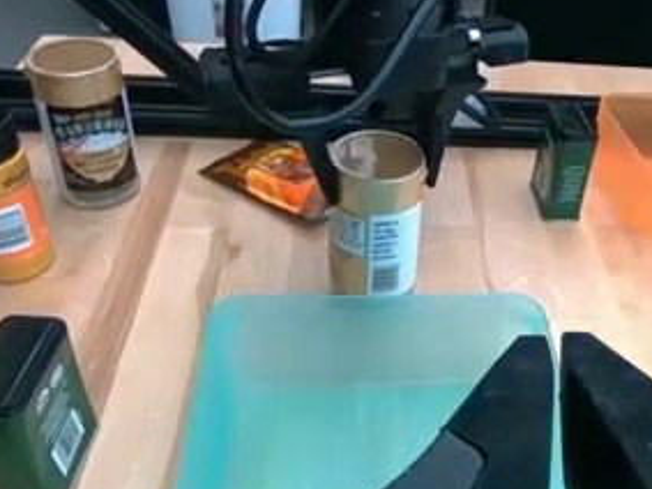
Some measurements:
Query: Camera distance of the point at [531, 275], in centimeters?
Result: 53.6 centimeters
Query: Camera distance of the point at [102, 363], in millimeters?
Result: 482 millimeters
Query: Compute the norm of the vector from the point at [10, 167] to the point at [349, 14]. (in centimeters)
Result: 23.6 centimeters
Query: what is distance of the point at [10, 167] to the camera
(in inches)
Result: 19.4 inches
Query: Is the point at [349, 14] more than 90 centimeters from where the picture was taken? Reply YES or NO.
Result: NO
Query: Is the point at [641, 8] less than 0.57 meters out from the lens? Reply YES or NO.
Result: NO
